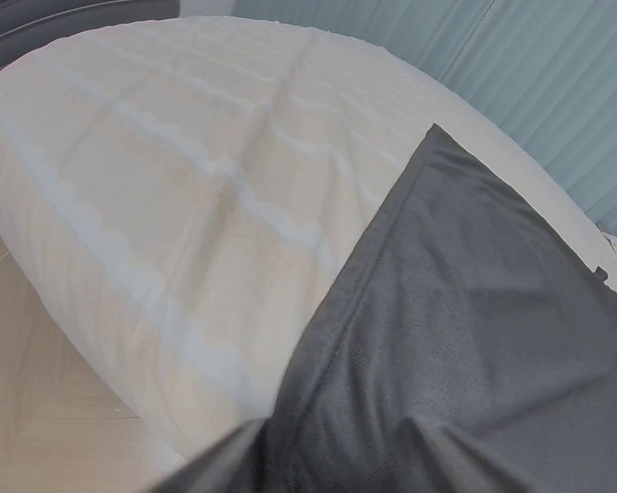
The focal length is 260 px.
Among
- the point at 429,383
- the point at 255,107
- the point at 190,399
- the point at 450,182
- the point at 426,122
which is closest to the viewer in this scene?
the point at 190,399

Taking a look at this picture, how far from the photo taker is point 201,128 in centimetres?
17.5

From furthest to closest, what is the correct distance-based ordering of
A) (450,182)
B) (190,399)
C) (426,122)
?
(426,122) > (450,182) > (190,399)

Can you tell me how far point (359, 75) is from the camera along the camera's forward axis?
438 mm

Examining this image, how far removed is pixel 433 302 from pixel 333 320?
0.071 metres

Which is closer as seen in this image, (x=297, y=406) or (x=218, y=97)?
(x=297, y=406)

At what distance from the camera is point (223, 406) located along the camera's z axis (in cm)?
8.4

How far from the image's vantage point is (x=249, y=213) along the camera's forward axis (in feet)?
0.447

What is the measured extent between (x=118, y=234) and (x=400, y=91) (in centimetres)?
53.7

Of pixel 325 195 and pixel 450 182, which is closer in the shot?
pixel 325 195

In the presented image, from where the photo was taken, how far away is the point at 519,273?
0.198 m

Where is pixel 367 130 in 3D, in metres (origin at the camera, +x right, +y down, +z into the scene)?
(0.061, -0.126, 0.264)

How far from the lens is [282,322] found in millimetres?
107

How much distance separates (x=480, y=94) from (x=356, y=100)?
1.404 metres

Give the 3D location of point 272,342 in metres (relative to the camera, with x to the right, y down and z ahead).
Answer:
(-0.015, 0.039, 0.100)

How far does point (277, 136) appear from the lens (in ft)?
0.646

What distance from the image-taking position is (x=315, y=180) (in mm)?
173

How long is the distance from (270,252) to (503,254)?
0.723 ft

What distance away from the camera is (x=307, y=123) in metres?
0.224

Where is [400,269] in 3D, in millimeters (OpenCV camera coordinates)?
(55, 13, 146)

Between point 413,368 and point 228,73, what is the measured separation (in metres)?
0.325

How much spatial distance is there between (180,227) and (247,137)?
84 mm

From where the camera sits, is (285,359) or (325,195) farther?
(325,195)
